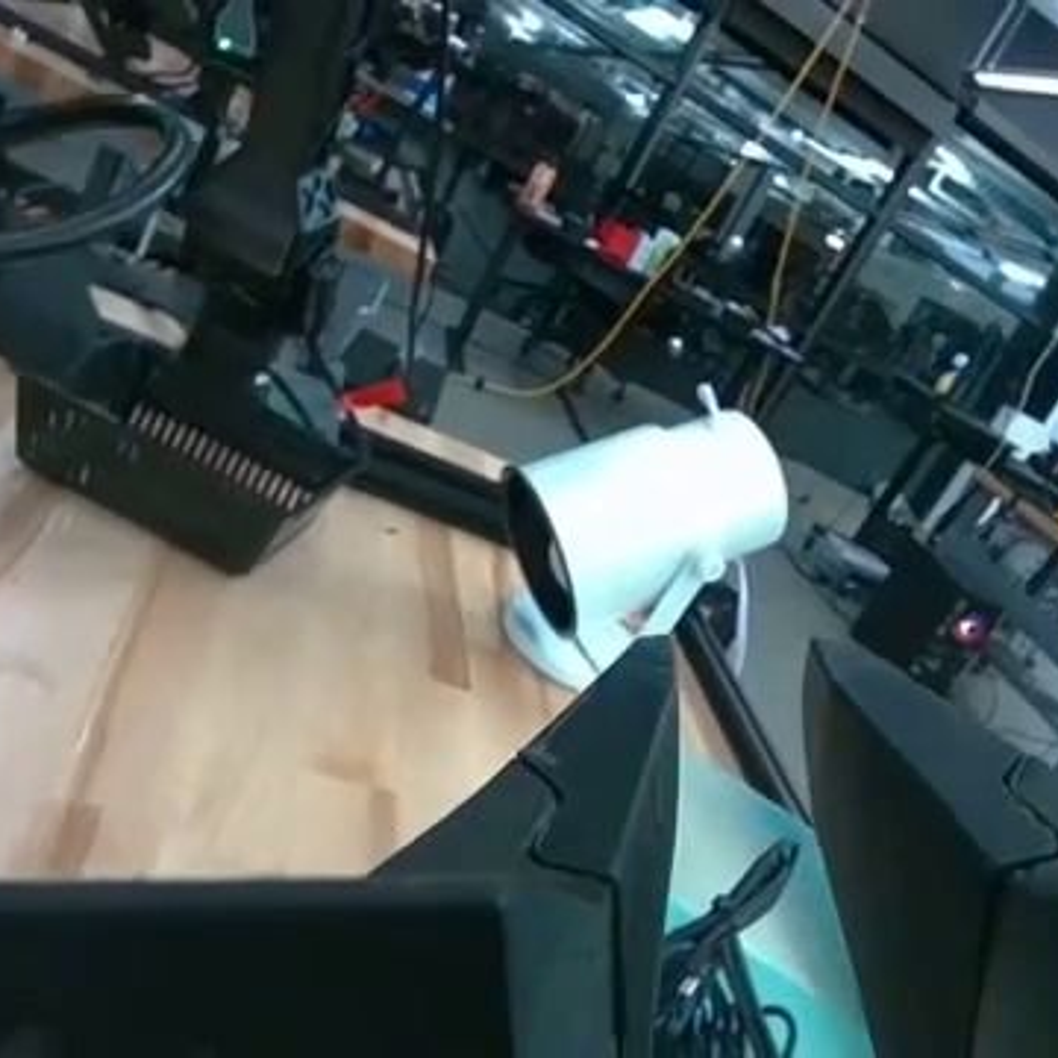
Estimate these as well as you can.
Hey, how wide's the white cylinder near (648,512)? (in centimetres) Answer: I'd put it at 11.4 cm.
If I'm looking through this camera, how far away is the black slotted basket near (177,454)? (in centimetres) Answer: Looks like 47.5 cm.
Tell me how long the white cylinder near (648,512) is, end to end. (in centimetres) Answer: About 19.5 cm, I think.
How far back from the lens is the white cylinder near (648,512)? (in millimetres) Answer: It's roughly 545 mm from the lens.
